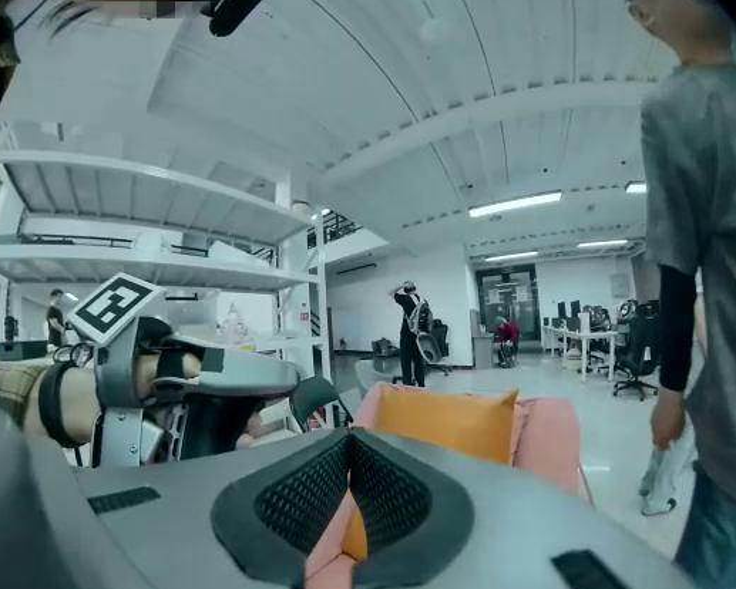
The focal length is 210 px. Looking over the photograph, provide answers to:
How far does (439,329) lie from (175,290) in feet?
14.389

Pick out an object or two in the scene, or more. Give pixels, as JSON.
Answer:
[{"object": "cushion", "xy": [453, 418]}]

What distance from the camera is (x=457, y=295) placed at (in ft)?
14.962

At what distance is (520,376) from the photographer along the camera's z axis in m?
3.241

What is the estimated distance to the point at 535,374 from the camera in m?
3.149

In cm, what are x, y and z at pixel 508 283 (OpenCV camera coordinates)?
(373.0, -35.1, 521.8)

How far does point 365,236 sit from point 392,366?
2904mm

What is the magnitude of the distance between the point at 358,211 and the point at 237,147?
5.953ft

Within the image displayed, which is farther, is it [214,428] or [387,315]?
[387,315]

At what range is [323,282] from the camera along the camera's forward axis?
4.924 ft

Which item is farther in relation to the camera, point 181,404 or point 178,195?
point 178,195

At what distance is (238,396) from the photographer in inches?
4.92

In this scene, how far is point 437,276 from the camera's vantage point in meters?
4.763

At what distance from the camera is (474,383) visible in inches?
129.02

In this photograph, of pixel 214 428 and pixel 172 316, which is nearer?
pixel 214 428

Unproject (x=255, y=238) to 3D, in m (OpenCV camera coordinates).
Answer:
(-0.923, -0.486, 1.638)

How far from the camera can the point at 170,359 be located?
0.353 ft

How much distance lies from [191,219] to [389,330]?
14.695 ft
